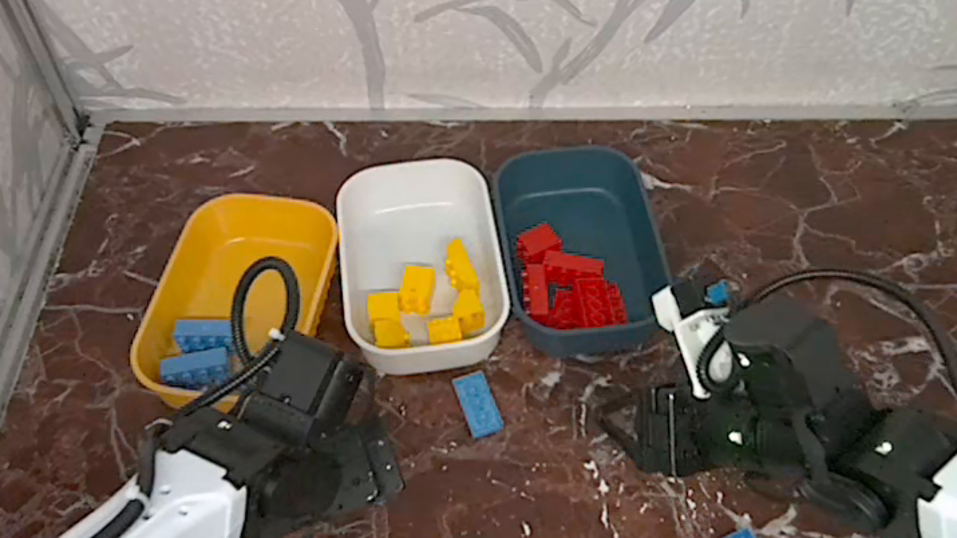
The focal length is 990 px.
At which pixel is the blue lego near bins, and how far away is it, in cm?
(481, 412), 97.0 cm
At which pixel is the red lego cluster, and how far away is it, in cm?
(564, 291), 103.8 cm
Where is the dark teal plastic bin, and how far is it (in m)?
(602, 201), 1.136 m
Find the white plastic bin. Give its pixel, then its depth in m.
(394, 216), 1.115 m
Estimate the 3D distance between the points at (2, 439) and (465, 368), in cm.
45.4
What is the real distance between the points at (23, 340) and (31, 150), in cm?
26.3
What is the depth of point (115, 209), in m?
1.15
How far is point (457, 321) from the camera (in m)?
1.01
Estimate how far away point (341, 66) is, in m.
1.22
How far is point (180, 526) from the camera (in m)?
0.55
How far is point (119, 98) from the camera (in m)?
1.25
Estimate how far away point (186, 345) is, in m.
1.00
